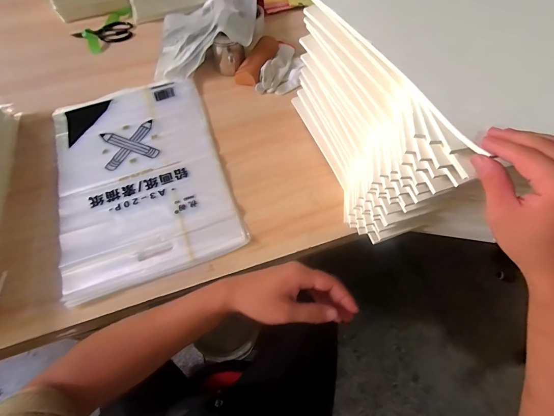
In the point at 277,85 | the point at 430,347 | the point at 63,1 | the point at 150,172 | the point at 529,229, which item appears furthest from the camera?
the point at 430,347

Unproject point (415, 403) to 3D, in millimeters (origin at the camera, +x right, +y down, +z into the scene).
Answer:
(487, 686, 1015)

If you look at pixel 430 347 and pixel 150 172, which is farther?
pixel 430 347

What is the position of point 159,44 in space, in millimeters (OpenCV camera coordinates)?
(-325, -452, 798)

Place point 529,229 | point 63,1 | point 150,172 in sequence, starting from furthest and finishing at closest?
1. point 63,1
2. point 150,172
3. point 529,229

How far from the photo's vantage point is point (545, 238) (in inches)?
8.98

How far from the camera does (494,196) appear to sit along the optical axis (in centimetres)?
25.9

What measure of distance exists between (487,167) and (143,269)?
514mm

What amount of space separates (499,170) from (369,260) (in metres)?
1.062

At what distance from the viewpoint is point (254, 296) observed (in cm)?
32.1

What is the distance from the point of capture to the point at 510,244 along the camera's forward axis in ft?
0.826

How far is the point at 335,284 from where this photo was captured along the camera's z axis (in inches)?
12.91

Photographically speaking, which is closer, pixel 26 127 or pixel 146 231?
pixel 146 231

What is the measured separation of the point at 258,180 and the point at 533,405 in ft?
1.630

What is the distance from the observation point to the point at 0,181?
587mm

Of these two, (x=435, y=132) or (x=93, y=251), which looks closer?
(x=435, y=132)

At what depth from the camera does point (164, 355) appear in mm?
357

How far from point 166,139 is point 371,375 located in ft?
3.496

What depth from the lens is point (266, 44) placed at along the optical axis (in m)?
0.745

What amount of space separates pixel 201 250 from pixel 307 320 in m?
0.271

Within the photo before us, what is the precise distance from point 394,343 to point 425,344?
11.0 cm

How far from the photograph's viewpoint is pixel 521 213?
0.240 m

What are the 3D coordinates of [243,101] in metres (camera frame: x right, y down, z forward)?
(-0.083, -0.266, 0.718)
